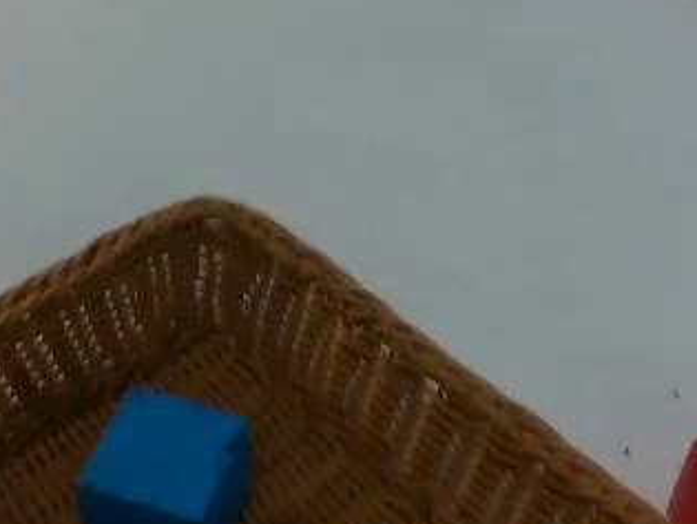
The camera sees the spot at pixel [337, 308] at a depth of 0.555 metres.
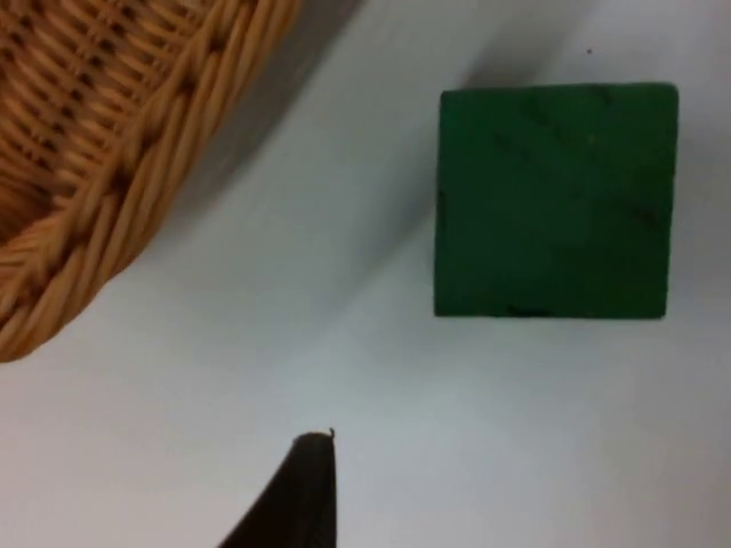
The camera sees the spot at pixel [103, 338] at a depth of 0.219 metres.
